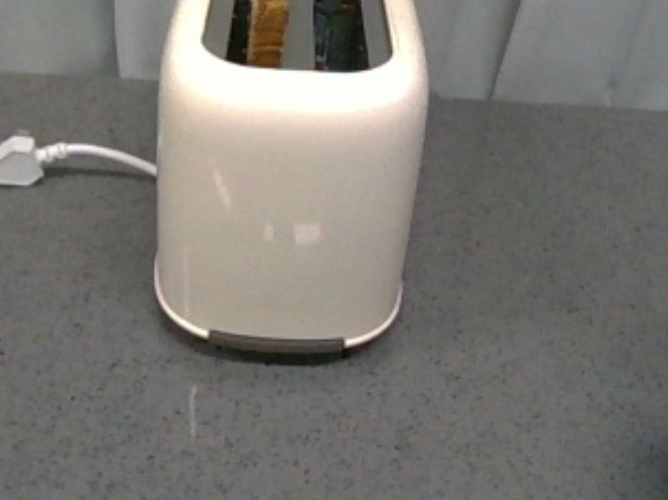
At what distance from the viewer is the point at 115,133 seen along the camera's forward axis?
63.5 cm

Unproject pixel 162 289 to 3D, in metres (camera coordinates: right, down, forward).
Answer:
(-0.092, 0.021, 0.472)

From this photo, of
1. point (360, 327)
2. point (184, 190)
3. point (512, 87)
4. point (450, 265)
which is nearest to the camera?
point (184, 190)

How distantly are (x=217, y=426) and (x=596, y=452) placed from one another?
0.619 feet

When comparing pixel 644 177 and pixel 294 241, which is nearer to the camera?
pixel 294 241

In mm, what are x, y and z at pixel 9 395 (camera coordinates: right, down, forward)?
(-164, 73, 444)

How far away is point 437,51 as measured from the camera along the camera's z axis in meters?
0.699

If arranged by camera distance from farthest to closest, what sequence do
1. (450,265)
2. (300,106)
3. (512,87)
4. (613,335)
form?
(512,87), (450,265), (613,335), (300,106)

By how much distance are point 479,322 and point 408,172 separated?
0.134 m

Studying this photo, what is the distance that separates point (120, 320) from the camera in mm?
491

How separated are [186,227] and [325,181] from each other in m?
0.075

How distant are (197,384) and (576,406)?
198 mm

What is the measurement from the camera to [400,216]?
0.439 meters

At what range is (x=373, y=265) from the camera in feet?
1.465

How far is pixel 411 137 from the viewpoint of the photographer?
16.14 inches

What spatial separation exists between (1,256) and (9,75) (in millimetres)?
232

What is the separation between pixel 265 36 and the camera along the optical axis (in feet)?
1.293

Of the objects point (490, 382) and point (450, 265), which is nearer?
point (490, 382)

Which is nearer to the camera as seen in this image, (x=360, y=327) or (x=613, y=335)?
(x=360, y=327)

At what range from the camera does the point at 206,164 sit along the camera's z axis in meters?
0.402

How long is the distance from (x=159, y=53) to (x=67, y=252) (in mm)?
229

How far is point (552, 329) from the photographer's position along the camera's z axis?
522mm

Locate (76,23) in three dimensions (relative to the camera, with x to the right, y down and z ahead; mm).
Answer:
(-207, -182, 680)
